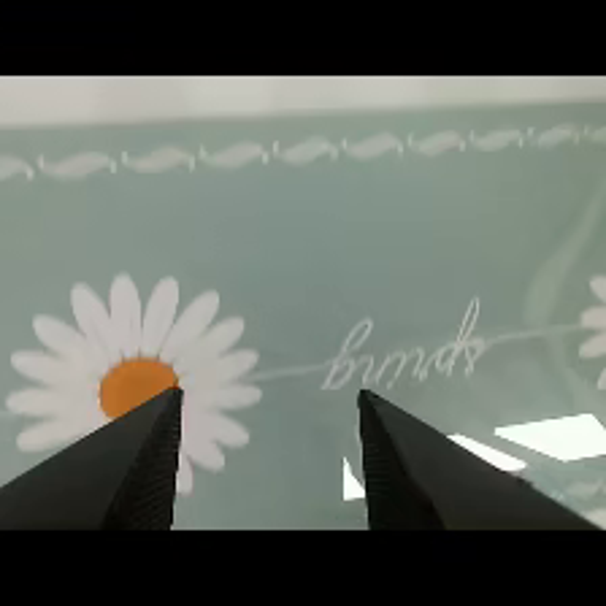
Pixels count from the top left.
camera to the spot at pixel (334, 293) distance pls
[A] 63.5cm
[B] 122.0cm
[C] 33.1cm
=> C
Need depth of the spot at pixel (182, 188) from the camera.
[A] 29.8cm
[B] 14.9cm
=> A
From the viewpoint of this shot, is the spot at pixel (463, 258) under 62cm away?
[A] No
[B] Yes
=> B
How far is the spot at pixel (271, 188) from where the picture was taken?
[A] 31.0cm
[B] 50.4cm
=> A
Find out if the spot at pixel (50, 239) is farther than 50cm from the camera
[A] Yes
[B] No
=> B
